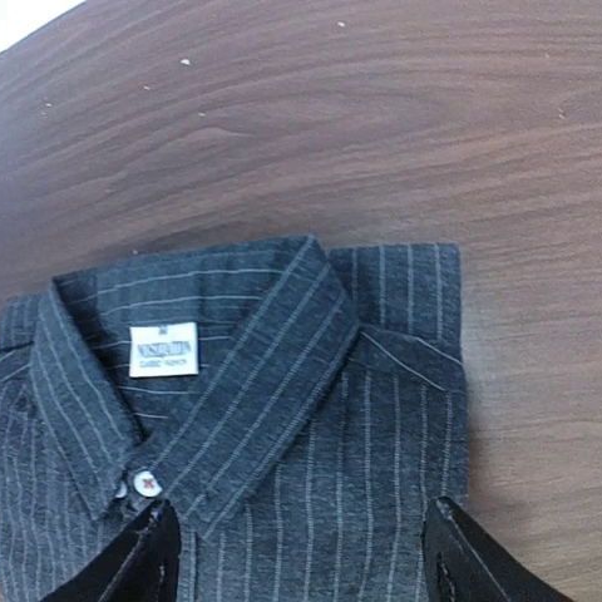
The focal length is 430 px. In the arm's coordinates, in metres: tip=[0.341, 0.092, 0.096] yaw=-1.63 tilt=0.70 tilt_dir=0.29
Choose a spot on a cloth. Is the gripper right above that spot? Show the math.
Cloth: at (301, 457)
Where the gripper would land: (346, 481)
Gap right in the picture ≈ -0.016 m
Gap up in the picture ≈ 0.010 m
Picture right, in the arm's axes = (cos(yaw), sin(yaw)) = (cos(-1.63), sin(-1.63)) = (-0.059, -0.998)
Picture up, in the arm's axes = (-sin(yaw), cos(yaw)) = (0.998, -0.059)
Move = gap right × picture right + gap up × picture up = -0.016 × (-0.059, -0.998) + 0.010 × (0.998, -0.059) = (0.011, 0.015) m
New position = tip + move = (0.341, 0.092) + (0.011, 0.015) = (0.352, 0.107) m
Distance to move = √(0.011² + 0.015²) = 0.019 m
Lined up (within 0.02 m)? 0.019 < 0.02, so yes
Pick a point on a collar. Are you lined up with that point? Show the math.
Collar: at (251, 401)
Where the gripper would land: (346, 481)
Gap right in the picture ≈ -0.032 m
Gap up in the picture ≈ 0.031 m
Picture right, in the arm's axes = (cos(yaw), sin(yaw)) = (cos(-1.63), sin(-1.63)) = (-0.059, -0.998)
Picture up, in the arm's axes = (-sin(yaw), cos(yaw)) = (0.998, -0.059)
Move = gap right × picture right + gap up × picture up = -0.032 × (-0.059, -0.998) + 0.031 × (0.998, -0.059) = (0.033, 0.030) m
New position = tip + move = (0.341, 0.092) + (0.033, 0.030) = (0.374, 0.122) m
Distance to move = √(0.033² + 0.030²) = 0.045 m
Lined up (within 0.02 m)? 0.045 ≥ 0.02, so no
